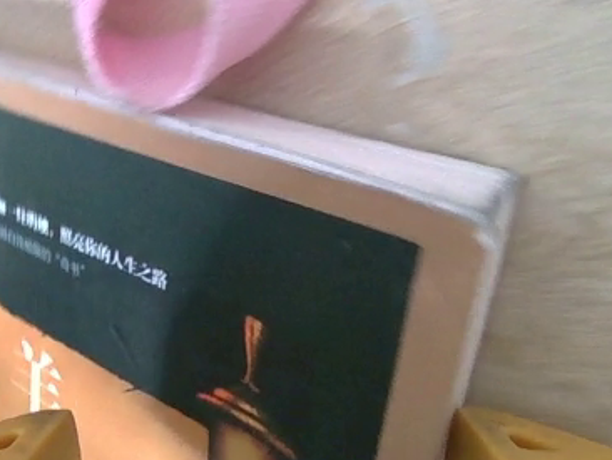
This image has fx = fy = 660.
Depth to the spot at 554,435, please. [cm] 8.5 centimetres
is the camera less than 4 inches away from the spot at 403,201 yes
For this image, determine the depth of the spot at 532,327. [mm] 93 millimetres
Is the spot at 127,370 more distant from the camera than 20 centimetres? no
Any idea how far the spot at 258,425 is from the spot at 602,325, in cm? 4.8 centimetres
